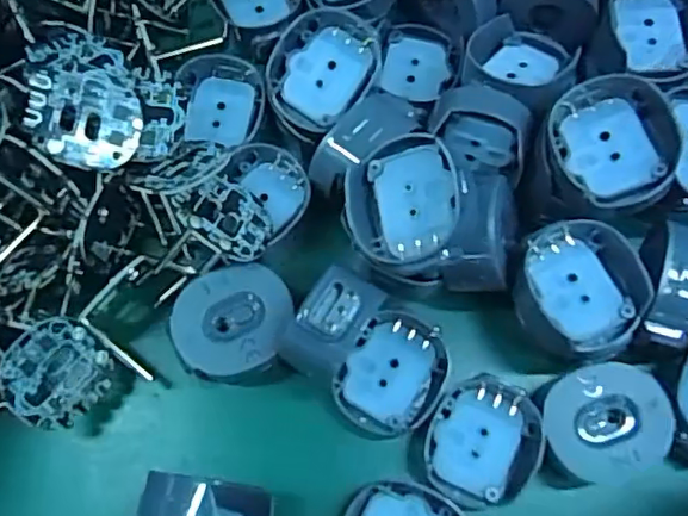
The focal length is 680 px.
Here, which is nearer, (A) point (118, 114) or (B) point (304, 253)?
(A) point (118, 114)

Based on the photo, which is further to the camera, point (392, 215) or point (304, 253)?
point (304, 253)

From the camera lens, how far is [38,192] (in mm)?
154

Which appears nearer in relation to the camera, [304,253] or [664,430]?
[664,430]

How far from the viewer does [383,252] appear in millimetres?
150

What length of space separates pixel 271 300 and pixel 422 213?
40 mm

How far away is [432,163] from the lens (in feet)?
0.478

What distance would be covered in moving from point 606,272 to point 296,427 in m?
0.081

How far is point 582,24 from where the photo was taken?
0.581 feet

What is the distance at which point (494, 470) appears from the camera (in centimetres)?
15.4

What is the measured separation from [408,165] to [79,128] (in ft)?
0.239

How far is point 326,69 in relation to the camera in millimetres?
170

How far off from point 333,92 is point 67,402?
0.313 feet

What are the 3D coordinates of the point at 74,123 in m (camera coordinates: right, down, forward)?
(-0.060, -0.029, 0.150)

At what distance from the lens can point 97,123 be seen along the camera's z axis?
0.500ft

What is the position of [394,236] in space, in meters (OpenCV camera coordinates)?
(0.011, -0.004, 0.148)

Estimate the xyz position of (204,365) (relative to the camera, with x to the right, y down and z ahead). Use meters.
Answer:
(-0.032, 0.024, 0.152)

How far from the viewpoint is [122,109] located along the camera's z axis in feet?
0.508

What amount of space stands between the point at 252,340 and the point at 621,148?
9.2cm

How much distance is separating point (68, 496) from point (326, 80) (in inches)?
4.77

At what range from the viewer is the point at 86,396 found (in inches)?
5.89
